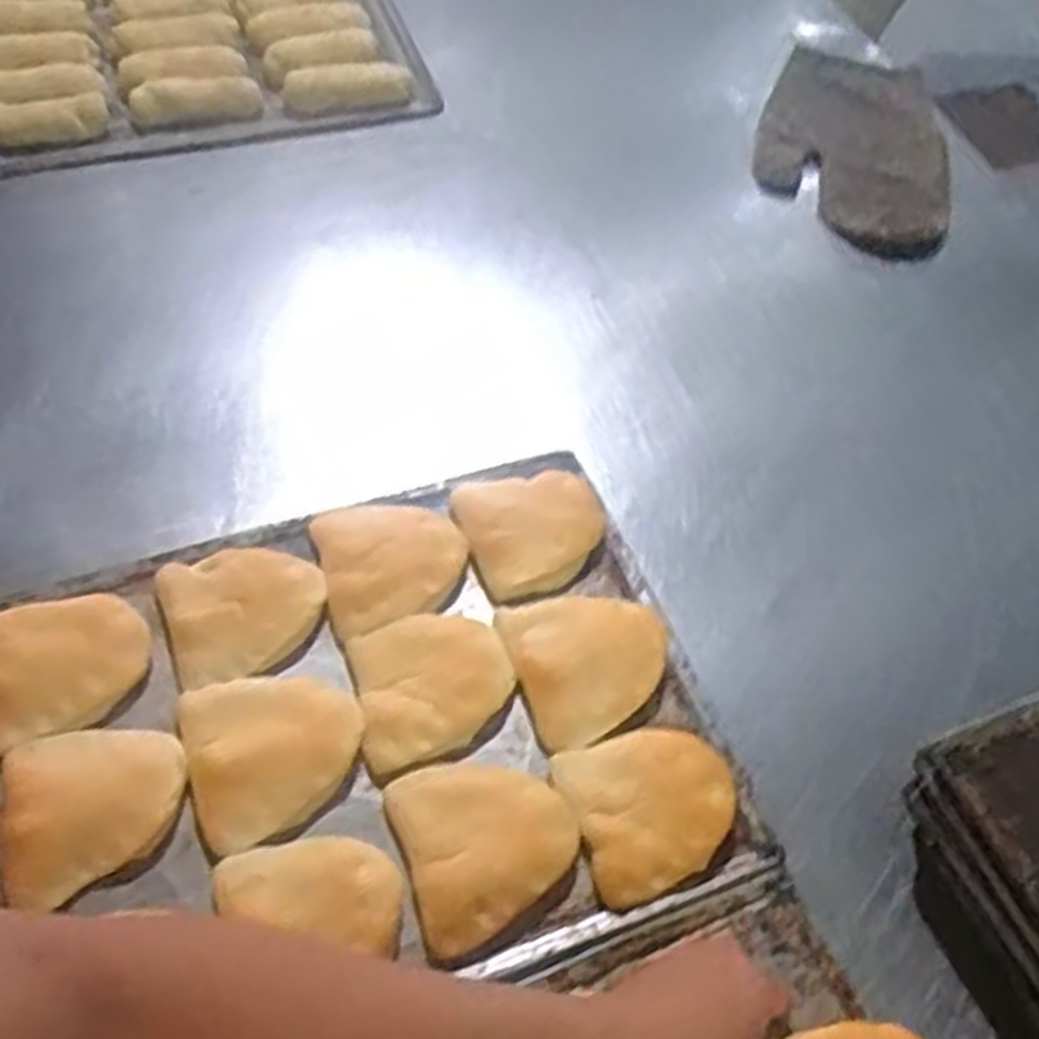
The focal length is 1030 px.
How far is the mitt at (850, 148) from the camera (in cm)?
101.6
